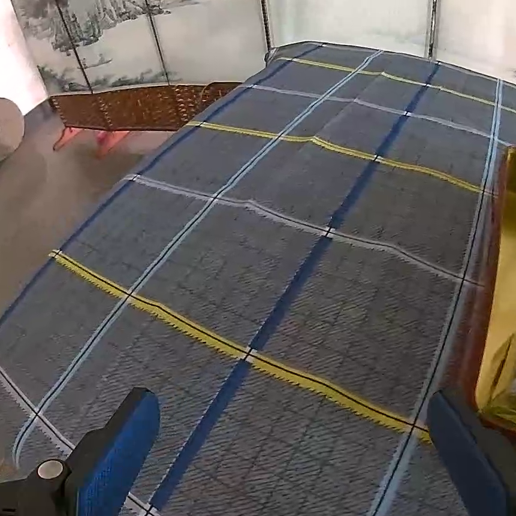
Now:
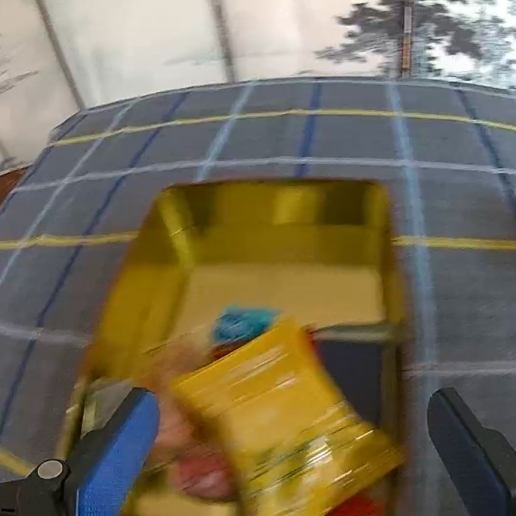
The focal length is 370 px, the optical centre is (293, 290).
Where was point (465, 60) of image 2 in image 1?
out of view
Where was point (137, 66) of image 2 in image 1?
[339, 24]
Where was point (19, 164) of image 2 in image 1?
[177, 81]
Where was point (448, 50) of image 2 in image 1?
out of view
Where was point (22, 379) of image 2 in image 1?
[310, 278]
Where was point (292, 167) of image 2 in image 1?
out of view
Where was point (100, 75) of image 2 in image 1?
[297, 22]
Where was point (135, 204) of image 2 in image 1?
[431, 146]
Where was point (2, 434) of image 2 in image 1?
[269, 338]
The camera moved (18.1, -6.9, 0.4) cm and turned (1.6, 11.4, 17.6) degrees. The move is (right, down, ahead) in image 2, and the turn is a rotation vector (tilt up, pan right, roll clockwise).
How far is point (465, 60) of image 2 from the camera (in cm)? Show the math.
Match in image 1: out of view, so can't triangulate
Estimated depth ≈ 78.7 cm
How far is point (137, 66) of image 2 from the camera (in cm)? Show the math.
Match in image 1: (339, 24)
Lens distortion: too large to triangulate
Estimated depth ≈ 85.5 cm
